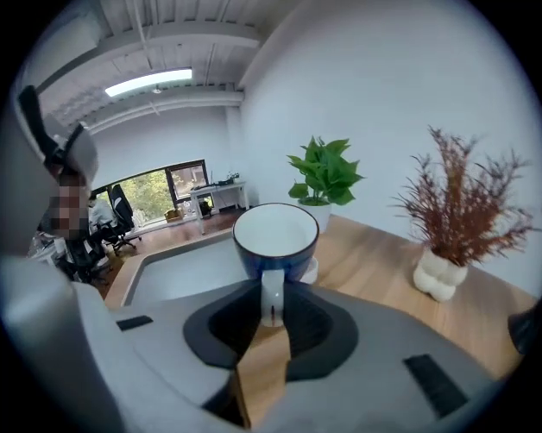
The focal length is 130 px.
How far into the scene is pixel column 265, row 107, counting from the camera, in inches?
approximately 58.0in
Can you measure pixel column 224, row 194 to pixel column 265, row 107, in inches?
approximately 84.9in
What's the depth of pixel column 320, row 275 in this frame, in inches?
approximately 9.4in
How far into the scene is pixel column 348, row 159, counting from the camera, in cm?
approximately 82.8cm
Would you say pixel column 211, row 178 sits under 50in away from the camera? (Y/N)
N
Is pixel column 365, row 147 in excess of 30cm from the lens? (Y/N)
Y
